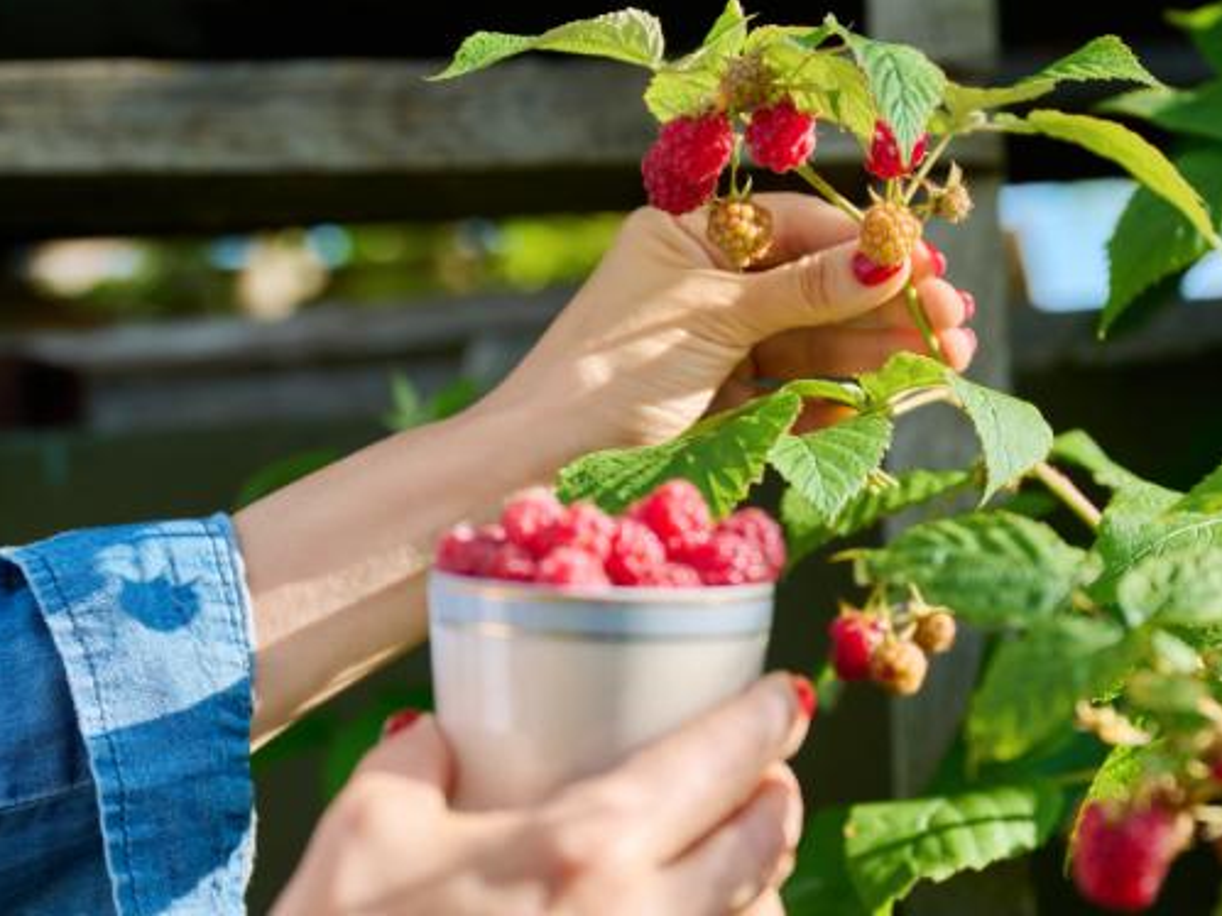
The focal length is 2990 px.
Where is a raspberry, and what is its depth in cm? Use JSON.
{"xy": [1125, 853], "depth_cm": 59.4}
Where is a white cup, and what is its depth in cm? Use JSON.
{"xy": [579, 674], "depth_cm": 64.9}
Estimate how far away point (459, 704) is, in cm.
66.7
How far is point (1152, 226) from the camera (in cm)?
98.1
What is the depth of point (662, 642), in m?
0.651
